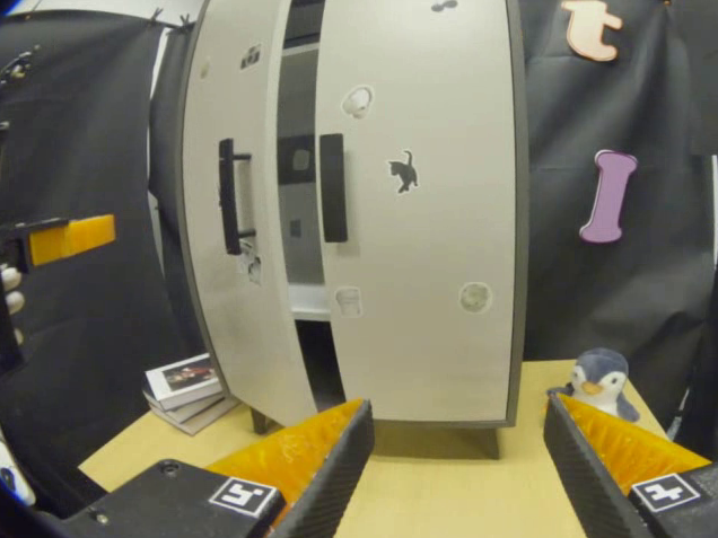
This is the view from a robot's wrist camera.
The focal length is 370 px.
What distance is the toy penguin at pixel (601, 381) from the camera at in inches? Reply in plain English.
Depth: 17.8 in.

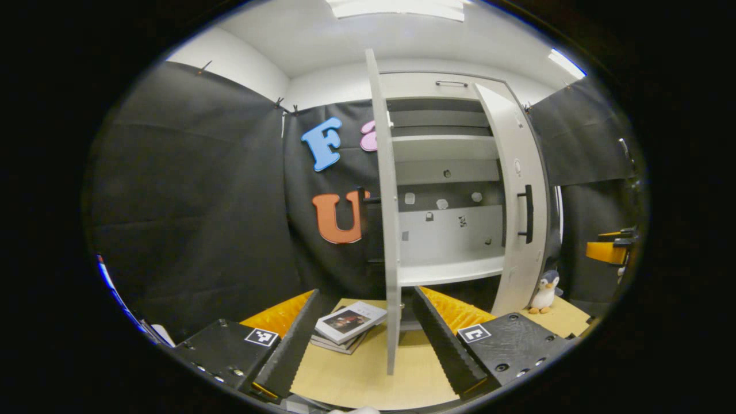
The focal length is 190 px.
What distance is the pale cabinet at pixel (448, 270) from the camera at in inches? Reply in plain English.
Depth: 19.0 in.

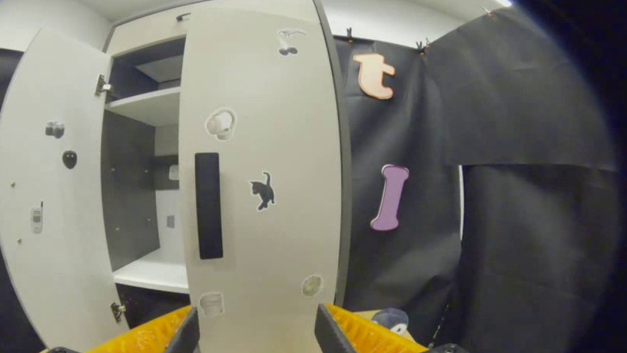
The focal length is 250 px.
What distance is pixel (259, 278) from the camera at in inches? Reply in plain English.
Depth: 13.0 in.

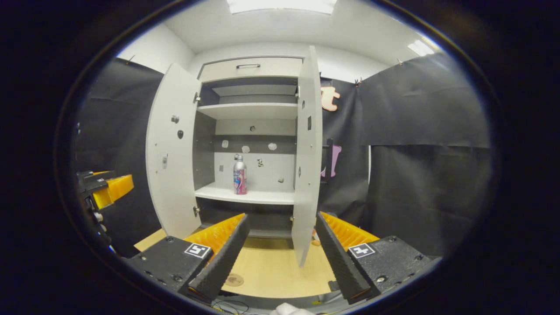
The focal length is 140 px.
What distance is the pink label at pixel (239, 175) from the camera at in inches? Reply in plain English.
Depth: 23.8 in.

